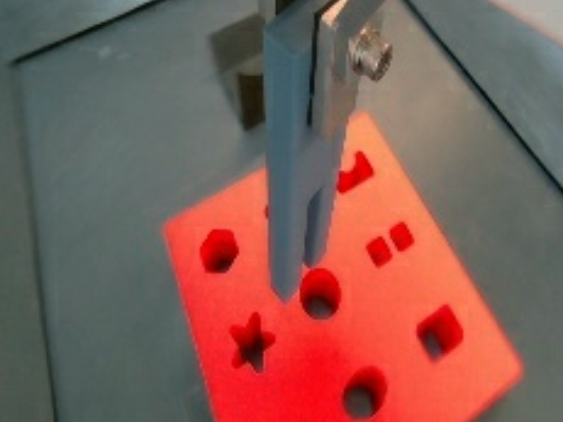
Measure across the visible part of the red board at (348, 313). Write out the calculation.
Physical size ≈ 22.7 cm
Edges: (210, 392), (454, 254)
Apparent size = √((454 - 210)² + (392 - 254)²) = 280 px
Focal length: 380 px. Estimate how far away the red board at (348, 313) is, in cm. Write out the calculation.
Distance from the camera = focal length · physical size / apparent size = 380 · 22.7 / 280 = 30.8 cm
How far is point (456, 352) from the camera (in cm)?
30.6
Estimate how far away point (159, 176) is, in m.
0.442
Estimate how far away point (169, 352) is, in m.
0.357
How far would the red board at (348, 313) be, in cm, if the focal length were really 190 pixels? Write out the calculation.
Distance from the camera = focal length · physical size / apparent size = 190 · 22.7 / 280 = 15.4 cm
